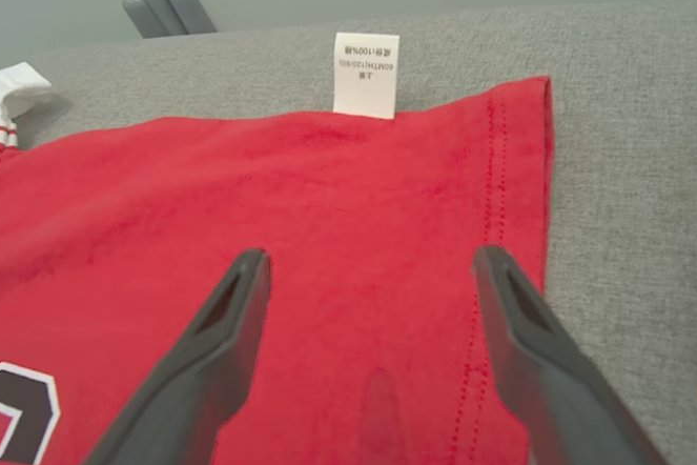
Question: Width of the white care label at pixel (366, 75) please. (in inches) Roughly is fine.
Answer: It measures about 1 in.

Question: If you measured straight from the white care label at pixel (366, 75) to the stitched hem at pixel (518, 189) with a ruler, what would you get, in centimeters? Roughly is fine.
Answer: Roughly 7 cm.

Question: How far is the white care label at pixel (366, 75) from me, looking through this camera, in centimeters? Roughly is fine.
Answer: Close to 19 cm.

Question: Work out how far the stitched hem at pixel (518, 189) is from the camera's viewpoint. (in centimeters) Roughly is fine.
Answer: Close to 16 cm.

